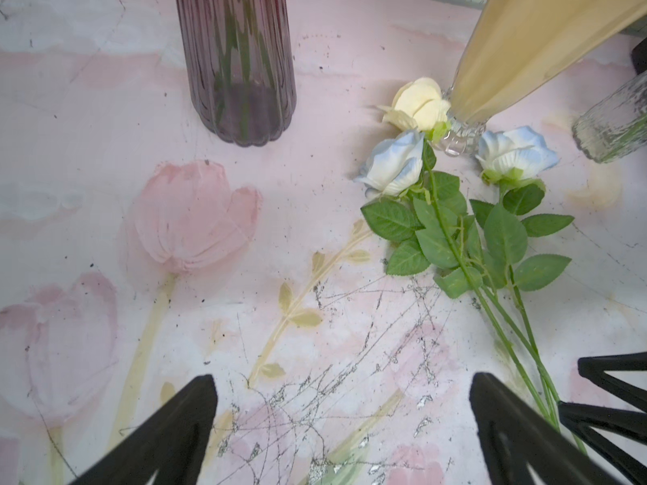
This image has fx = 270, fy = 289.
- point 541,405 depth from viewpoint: 26.5 centimeters
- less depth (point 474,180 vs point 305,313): Point 305,313
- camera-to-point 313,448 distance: 23.5 centimeters
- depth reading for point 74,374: 22.7 centimeters
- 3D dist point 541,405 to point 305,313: 25.6 centimeters
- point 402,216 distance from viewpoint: 28.8 centimeters
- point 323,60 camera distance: 34.5 centimeters
